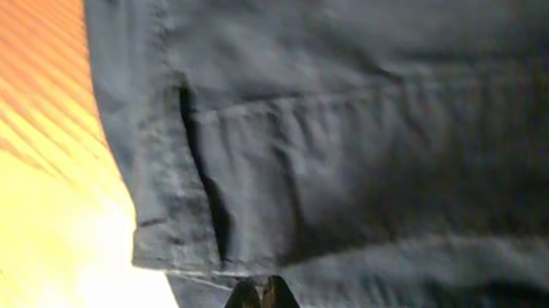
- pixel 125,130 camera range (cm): 17.3
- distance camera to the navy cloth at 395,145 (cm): 14.4
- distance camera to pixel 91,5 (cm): 16.7
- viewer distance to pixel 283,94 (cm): 15.4
